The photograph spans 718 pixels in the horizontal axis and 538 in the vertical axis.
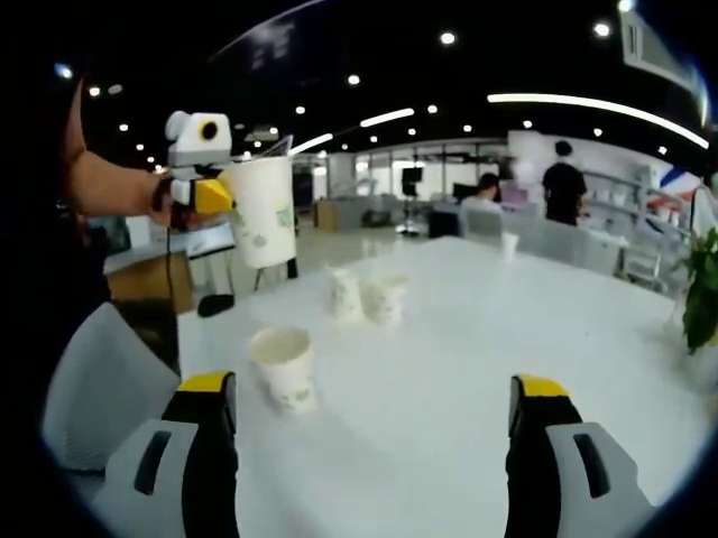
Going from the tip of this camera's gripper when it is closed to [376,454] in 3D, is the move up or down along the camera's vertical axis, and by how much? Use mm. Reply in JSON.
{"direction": "down", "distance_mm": 129}

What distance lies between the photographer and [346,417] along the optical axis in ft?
0.776

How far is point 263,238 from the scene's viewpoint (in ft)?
0.543

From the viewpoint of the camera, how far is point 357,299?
450 millimetres

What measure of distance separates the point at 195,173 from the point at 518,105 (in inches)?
190.30

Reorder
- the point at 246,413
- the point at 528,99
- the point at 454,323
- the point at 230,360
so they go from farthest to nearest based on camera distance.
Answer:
the point at 528,99 > the point at 454,323 > the point at 230,360 > the point at 246,413

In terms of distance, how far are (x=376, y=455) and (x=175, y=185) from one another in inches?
13.03

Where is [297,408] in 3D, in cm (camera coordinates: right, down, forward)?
(-8.2, 15.4, 22.8)

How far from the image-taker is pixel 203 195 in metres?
0.150

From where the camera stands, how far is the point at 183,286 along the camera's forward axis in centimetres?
142.2

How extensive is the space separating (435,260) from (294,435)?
27.93 inches

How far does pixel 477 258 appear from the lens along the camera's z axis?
82.9 cm

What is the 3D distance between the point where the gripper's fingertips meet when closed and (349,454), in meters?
0.147

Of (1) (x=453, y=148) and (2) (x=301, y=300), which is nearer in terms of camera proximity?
(2) (x=301, y=300)

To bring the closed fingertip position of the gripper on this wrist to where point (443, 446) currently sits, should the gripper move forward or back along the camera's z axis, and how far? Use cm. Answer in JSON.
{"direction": "forward", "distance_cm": 6.3}

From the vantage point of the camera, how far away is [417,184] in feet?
14.490

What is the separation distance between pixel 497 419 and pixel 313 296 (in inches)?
17.98

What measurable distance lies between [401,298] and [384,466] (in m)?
0.282

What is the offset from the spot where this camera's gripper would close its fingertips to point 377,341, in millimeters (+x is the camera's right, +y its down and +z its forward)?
(0, 58, 254)

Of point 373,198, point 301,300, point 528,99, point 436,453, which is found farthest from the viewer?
point 373,198

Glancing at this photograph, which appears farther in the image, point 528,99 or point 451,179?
point 451,179

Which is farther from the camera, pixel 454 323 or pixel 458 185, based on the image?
pixel 458 185

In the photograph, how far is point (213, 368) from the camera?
11.55 inches

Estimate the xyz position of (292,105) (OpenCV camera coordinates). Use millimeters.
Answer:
(-1424, -3031, 3358)

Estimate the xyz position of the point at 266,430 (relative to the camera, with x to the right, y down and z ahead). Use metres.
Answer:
(-0.118, 0.180, 0.206)

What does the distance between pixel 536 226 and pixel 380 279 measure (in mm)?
873

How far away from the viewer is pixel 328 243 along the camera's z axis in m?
4.596
